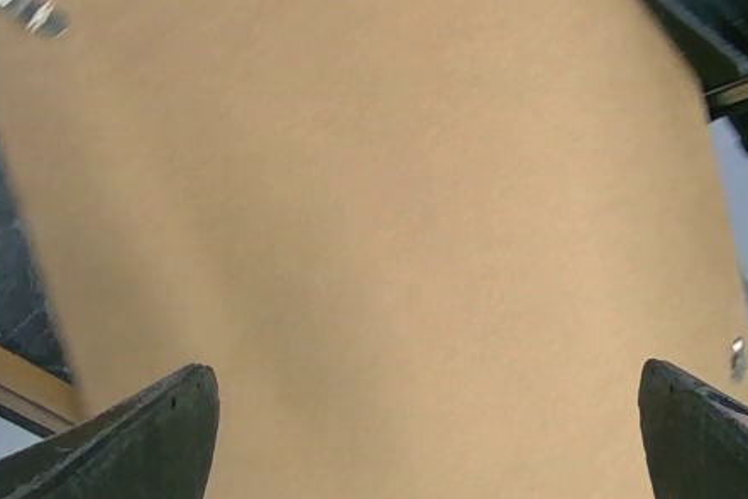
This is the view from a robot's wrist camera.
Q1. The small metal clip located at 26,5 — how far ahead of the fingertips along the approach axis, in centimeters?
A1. 12.0 cm

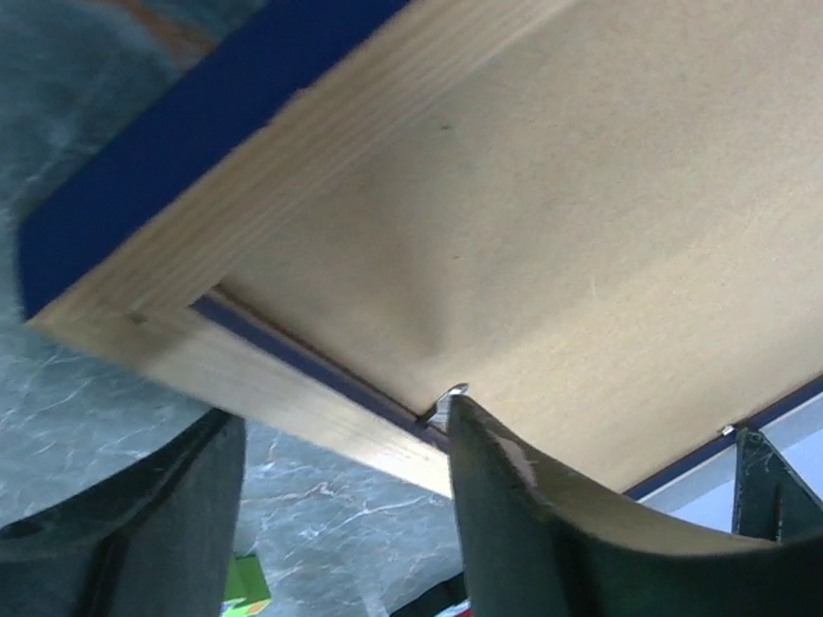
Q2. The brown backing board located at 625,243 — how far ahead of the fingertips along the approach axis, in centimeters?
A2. 3.4 cm

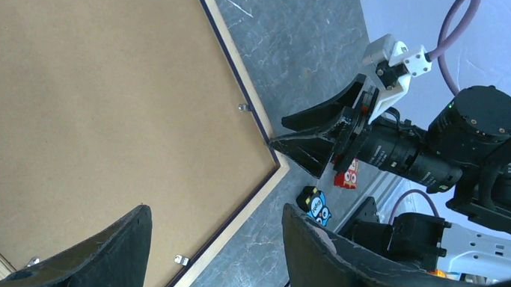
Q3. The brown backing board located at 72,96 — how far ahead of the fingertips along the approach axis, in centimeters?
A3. 15.2 cm

